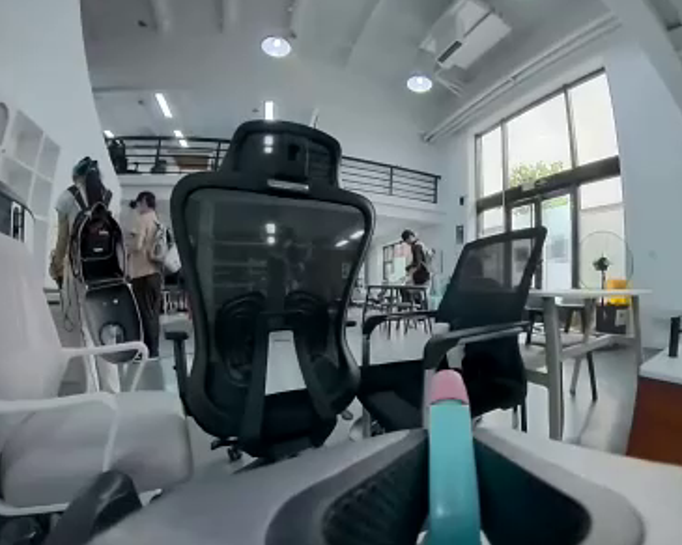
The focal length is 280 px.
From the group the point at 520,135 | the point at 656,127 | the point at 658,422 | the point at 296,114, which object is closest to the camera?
the point at 658,422

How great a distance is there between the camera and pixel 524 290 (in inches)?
27.84

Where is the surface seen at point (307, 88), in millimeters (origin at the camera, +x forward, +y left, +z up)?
(5659, 913, 3878)

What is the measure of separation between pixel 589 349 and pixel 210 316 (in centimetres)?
165.8

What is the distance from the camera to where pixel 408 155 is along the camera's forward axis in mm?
6089

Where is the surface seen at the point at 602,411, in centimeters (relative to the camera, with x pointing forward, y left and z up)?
(107.5, -148.8, -86.2)

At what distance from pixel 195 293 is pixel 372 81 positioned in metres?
6.766

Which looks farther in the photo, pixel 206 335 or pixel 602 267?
pixel 602 267

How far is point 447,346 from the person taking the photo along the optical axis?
60.1cm

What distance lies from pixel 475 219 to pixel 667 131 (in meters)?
3.661

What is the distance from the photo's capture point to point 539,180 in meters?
3.737

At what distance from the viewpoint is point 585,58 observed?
8.342 feet

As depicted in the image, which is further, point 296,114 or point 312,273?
point 296,114

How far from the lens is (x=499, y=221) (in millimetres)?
4602

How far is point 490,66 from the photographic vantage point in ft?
13.447

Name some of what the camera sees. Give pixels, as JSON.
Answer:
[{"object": "teal spray bottle", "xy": [451, 519]}]

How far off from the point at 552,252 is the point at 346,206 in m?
4.299

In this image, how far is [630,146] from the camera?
2133 millimetres
